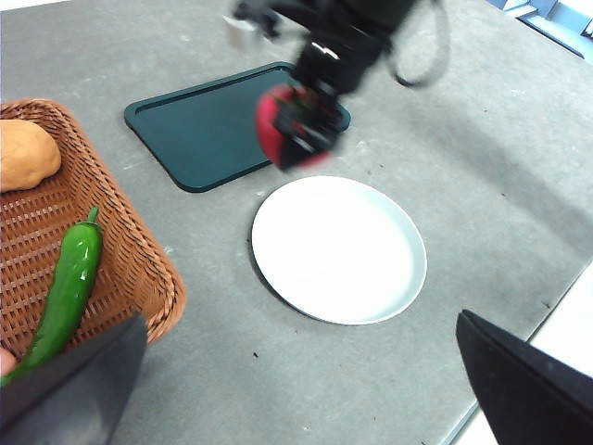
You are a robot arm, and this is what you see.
Which would the camera see as farther away: the basket @ [121, 251] or the plate @ [338, 251]? The plate, it's more distant.
81 cm: is the spot at pixel [479, 216] farther than that from the camera? No.
Quick one: the long green pepper @ [68, 288] nearer the lens than the tomato @ [268, 126]? Yes.
Which is farther out, the spot at pixel [7, 405] or the dark tray @ [208, 130]? Farther: the dark tray @ [208, 130]
